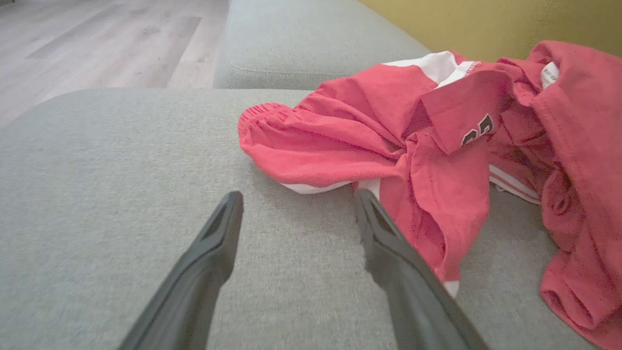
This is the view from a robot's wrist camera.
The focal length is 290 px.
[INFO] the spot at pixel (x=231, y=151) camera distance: 11 in
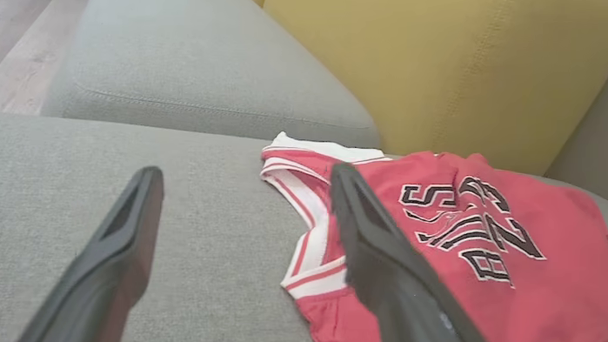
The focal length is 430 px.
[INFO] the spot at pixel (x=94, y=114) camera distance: 22 in
